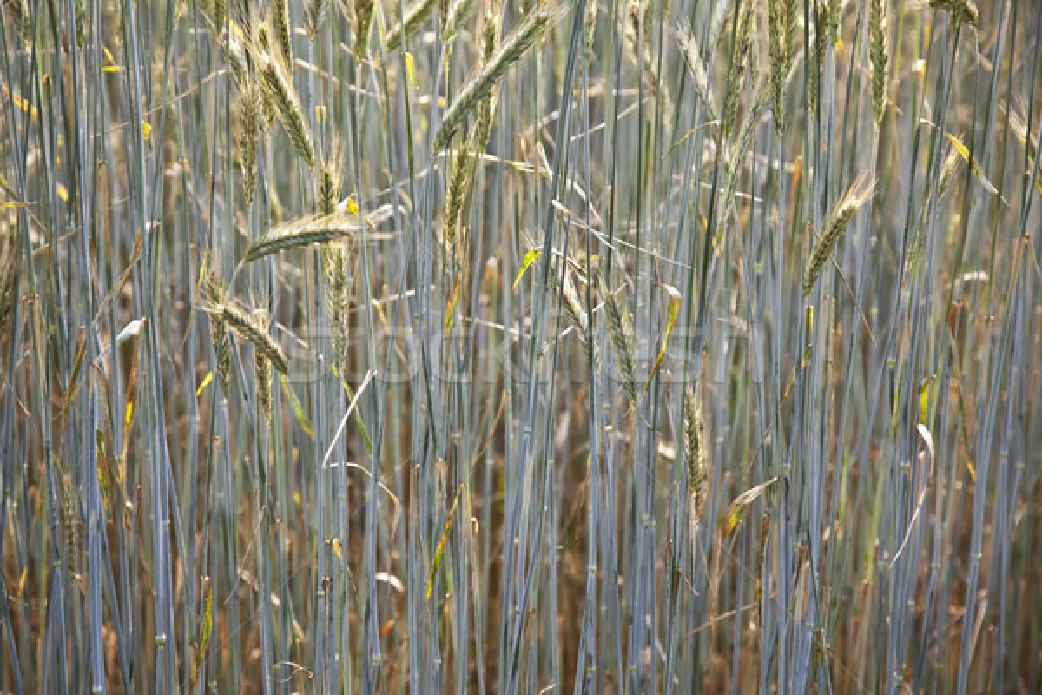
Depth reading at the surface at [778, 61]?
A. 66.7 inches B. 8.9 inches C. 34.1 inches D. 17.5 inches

C.

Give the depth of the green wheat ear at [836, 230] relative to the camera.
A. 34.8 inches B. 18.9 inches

A.

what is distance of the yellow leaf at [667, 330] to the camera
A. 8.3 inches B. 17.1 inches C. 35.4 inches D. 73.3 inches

C.

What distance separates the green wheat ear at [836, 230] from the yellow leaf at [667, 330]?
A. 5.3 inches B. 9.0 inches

A.

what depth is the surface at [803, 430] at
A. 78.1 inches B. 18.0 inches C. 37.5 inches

C.

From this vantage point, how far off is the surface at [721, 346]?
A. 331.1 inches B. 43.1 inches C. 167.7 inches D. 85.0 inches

B.

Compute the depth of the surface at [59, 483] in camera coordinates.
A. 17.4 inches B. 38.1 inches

B.

